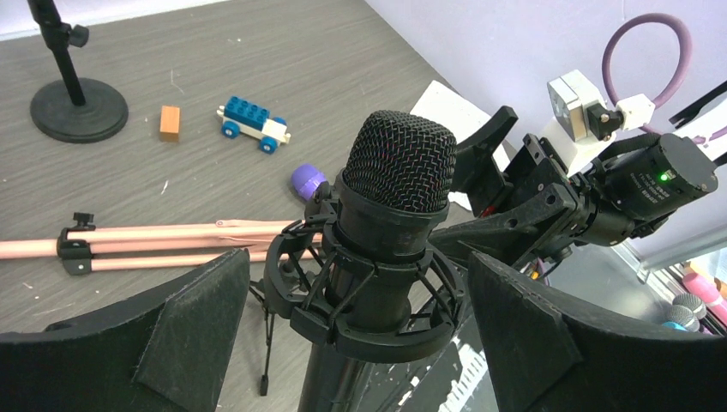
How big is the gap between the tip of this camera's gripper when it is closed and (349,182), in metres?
0.028

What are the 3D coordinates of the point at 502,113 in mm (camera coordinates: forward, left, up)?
(347, -131, 89)

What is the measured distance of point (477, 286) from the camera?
135 millimetres

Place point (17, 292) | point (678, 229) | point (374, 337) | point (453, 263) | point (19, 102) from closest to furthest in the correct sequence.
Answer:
point (374, 337)
point (453, 263)
point (17, 292)
point (19, 102)
point (678, 229)

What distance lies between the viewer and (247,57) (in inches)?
27.56

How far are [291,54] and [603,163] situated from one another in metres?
0.611

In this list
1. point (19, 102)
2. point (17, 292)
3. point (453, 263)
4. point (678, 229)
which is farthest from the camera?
point (678, 229)

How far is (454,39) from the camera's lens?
867 mm

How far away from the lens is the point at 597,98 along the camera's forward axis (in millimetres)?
267

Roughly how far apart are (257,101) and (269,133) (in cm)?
9.9

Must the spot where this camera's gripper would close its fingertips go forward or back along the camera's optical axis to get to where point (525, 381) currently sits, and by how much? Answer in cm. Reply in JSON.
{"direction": "back", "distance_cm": 5.5}

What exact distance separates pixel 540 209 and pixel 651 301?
2.354ft

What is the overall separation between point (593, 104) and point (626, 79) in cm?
55.0

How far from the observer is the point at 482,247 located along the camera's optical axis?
30.6cm

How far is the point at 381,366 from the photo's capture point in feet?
1.667

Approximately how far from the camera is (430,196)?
144 millimetres

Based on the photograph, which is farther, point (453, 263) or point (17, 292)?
point (17, 292)

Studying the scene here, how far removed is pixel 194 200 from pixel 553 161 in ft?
1.502

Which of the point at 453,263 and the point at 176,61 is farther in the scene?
the point at 176,61

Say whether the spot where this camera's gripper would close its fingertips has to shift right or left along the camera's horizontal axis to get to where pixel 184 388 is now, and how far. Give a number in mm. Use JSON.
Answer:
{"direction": "left", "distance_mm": 43}

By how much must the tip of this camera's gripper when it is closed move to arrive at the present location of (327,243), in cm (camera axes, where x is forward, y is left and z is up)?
(1.1, 1.3, 0.3)

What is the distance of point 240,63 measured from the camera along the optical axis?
0.685 m

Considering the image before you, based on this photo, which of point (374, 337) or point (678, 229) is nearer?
point (374, 337)

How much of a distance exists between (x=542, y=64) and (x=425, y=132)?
76.6cm

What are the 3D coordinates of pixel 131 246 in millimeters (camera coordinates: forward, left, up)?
(440, 277, -46)

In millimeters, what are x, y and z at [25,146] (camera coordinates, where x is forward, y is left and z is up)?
(480, 443, 81)

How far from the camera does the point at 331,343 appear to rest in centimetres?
14.2
